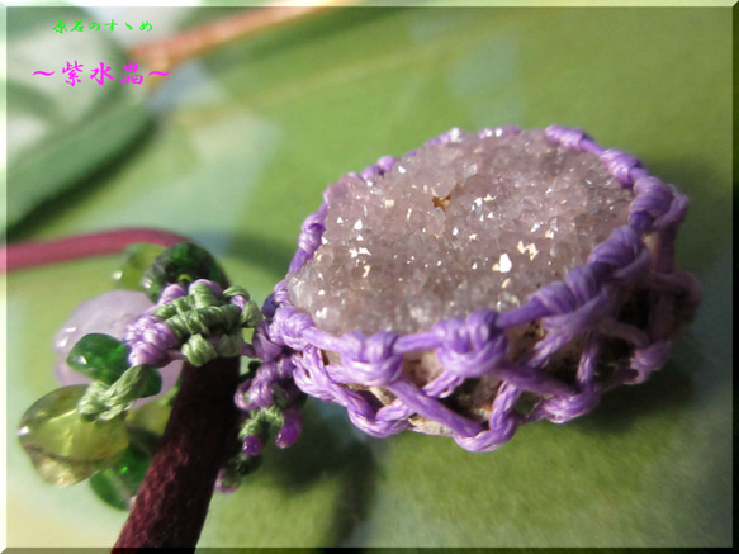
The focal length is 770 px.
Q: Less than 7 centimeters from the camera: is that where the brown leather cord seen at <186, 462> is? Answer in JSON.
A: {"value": true}
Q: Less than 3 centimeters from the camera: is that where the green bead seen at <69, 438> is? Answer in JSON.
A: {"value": false}
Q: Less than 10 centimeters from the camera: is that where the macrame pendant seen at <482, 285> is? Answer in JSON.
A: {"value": true}
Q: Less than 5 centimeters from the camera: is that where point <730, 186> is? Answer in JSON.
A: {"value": false}
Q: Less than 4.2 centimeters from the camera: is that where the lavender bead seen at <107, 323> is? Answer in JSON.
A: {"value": false}
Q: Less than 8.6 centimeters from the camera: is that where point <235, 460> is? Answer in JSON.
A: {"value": true}
